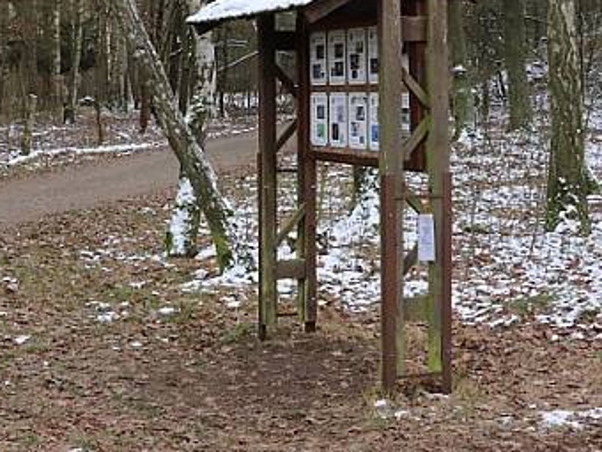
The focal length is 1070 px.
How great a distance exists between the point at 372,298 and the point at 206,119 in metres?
2.92

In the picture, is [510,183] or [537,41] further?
[537,41]

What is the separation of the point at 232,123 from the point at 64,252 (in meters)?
29.5

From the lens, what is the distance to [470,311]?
938 cm

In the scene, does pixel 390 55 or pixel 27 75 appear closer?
pixel 390 55

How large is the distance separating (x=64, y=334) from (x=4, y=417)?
7.10 ft

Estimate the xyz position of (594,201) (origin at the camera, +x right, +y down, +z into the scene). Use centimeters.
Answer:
(376, -33, 1416)

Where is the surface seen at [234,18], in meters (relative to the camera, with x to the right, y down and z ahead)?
(-0.49, -1.52, 7.81)

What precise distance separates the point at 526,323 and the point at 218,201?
11.4 ft

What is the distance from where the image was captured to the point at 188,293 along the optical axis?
34.1 feet

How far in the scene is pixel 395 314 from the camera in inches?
278

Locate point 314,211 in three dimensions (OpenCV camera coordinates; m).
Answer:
(0.10, -0.12, 8.73)

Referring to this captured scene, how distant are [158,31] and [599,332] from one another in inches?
740

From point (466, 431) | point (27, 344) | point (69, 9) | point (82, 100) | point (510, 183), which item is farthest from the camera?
point (82, 100)

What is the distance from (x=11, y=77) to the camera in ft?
131

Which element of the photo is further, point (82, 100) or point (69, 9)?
point (82, 100)

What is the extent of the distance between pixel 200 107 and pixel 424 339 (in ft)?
13.8

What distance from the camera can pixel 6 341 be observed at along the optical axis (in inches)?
348

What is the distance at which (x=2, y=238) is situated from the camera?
13.0 m

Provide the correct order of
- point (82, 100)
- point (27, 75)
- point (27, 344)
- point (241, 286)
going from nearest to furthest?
point (27, 344) → point (241, 286) → point (27, 75) → point (82, 100)

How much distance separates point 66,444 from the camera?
6.43 meters

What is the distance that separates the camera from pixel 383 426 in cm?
659

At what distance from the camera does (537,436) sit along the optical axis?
6240 mm
